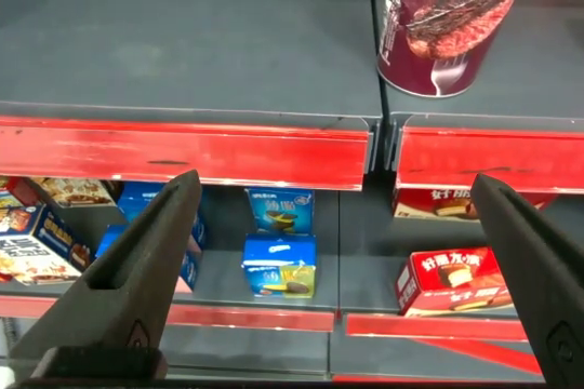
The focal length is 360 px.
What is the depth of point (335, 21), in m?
0.267
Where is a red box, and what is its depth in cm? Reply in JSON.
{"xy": [450, 281], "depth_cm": 44.6}
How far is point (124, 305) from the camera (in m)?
0.072
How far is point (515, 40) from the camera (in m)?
0.244
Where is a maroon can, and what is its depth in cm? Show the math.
Position in the image: (440, 31)
Edges: (380, 48), (488, 48)
Apparent span = 488 - 380 = 108 px
Physical span ≈ 5.9 cm
Distance from the camera = focal length · physical span / apparent span = 360 · 5.9 / 108 = 19.7 cm
